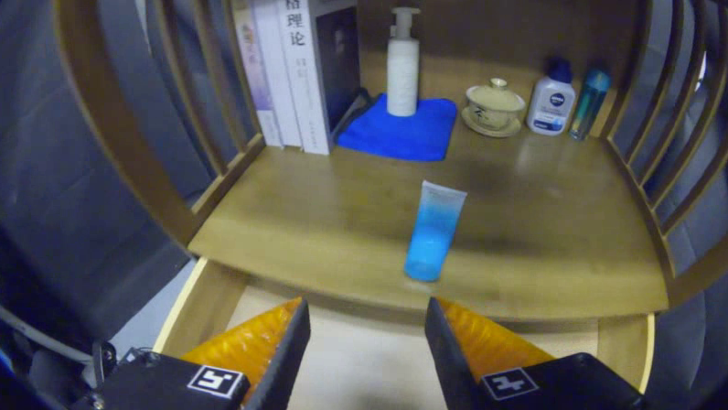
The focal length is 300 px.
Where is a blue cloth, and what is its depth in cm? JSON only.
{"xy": [406, 138], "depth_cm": 35.9}
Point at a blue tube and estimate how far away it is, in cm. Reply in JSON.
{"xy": [422, 268], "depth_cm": 22.2}
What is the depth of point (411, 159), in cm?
35.3
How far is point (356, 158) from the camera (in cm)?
35.9
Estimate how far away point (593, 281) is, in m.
0.206
